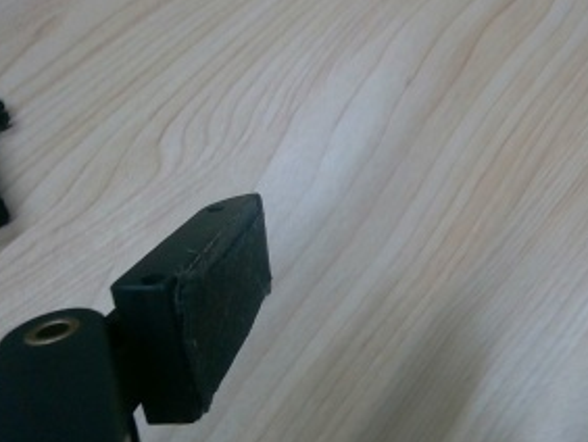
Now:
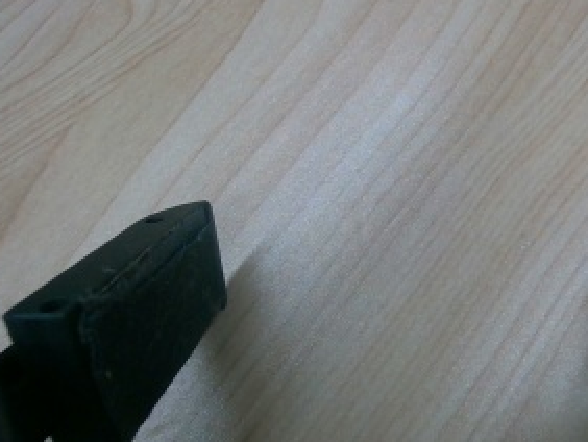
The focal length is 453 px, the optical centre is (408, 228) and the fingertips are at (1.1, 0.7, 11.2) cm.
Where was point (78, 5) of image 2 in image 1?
[114, 151]
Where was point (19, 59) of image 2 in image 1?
[65, 202]
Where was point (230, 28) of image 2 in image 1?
[244, 182]
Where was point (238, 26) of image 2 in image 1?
[251, 181]
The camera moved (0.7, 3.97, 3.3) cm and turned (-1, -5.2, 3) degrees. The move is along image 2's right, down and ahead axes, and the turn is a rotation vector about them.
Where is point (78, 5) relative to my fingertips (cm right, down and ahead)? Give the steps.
Match in image 1: (114, 151)
Lens distortion: small
Corrected for the turn = (114, 151) rotated by (1, 5.2, -3) degrees = (165, 161)
Parallax in y = 161 - 5 = 156 px
Pixels from centre = 161 - 228 = -67 px
Depth = (focal length × move down - pixels from centre × move ahead) / parallax = (453 × 3.97 - (-67) × 3.3) / 156 = (1798.41 - (-221.1)) / 156 = 2019.51 / 156 = 12.9 cm
Right of the camera = (x - centre x) × depth / focal length = (78 - 408) × 12.9 / 453 = -9.4 cm
Down from the camera = (y - centre y) × depth / focal length = (5 - 228) × 12.9 / 453 = -6.4 cm
Offset = (right, down, depth) - fingertips = (-9.4, -6.4, 12.9) - (1.1, 0.7, 11.2) = (-10.5, -7.1, 1.7) cm
Between the fingers? no
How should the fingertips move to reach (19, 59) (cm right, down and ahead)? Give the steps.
Match in image 1: (65, 202)
Lens distortion: small
Corrected for the turn = (65, 202) rotated by (1, 5.2, -3) degrees = (124, 212)
Parallax in y = 212 - 59 = 153 px
Pixels from centre = 212 - 228 = -16 px
Depth = (focal length × move down - pixels from centre × move ahead) / parallax = (453 × 3.97 - (-16) × 3.3) / 153 = (1798.41 - (-52.8)) / 153 = 1851.21 / 153 = 12.1 cm
Right of the camera = (x - centre x) × depth / focal length = (19 - 408) × 12.1 / 453 = -10.4 cm
Down from the camera = (y - centre y) × depth / focal length = (59 - 228) × 12.1 / 453 = -4.5 cm
Offset = (right, down, depth) - fingertips = (-10.4, -4.5, 12.1) - (1.1, 0.7, 11.2) = (-11.5, -5.2, 0.9) cm
Between the fingers? no
